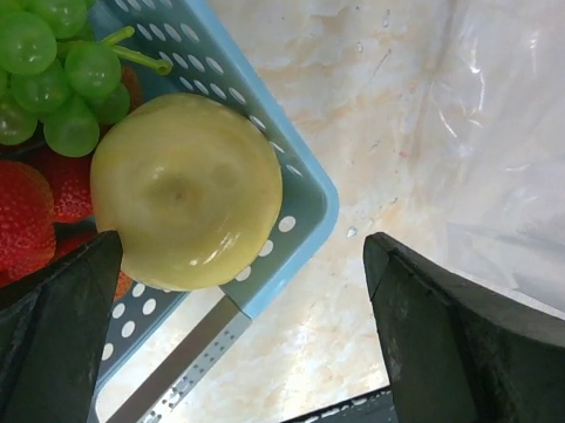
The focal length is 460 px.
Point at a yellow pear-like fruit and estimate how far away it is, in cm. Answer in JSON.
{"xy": [185, 176], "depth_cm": 14.6}
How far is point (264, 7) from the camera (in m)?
0.242
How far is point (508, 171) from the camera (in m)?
0.400
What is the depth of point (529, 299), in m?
0.500
